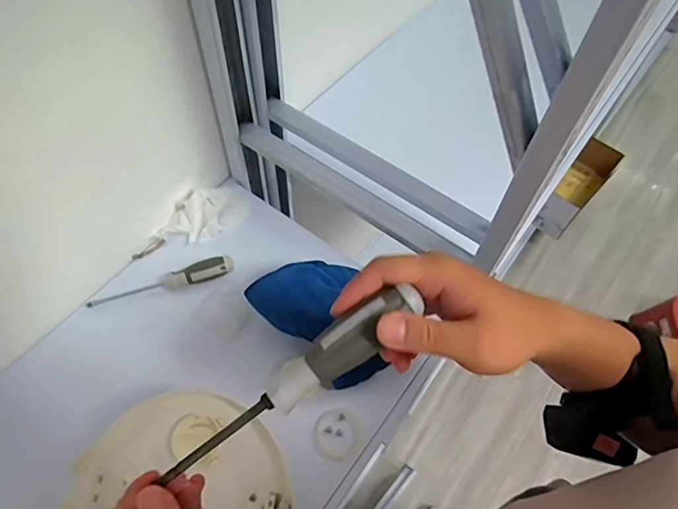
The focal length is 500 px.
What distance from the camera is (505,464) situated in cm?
143.2

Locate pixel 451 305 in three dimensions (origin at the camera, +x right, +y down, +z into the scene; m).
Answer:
(0.070, 0.032, 0.312)

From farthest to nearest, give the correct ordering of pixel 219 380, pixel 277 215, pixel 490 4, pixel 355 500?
1. pixel 355 500
2. pixel 277 215
3. pixel 219 380
4. pixel 490 4

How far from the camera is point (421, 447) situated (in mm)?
1453

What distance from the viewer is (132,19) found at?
22.74 inches

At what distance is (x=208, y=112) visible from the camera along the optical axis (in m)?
0.669

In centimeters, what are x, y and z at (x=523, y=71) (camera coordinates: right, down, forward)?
(14.2, -14.1, 38.5)

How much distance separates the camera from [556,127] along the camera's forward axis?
0.737 m

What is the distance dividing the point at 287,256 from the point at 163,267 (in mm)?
171

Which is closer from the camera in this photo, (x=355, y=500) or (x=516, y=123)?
(x=516, y=123)

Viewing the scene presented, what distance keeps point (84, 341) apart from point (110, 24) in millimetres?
389

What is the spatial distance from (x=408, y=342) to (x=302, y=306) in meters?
0.281

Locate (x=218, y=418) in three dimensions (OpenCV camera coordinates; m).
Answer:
(-0.127, 0.172, 0.523)

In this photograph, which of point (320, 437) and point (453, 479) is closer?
point (320, 437)

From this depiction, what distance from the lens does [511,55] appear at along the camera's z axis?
372 mm

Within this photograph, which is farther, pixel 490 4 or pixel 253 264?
pixel 253 264

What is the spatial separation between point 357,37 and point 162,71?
25.2 centimetres

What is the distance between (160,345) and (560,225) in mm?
1508

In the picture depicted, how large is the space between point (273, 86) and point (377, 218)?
0.247m

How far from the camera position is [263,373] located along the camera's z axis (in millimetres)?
647

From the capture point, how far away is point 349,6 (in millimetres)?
614

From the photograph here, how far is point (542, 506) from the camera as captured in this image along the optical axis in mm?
358

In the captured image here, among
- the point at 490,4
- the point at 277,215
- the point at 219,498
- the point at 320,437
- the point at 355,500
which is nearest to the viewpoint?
the point at 490,4
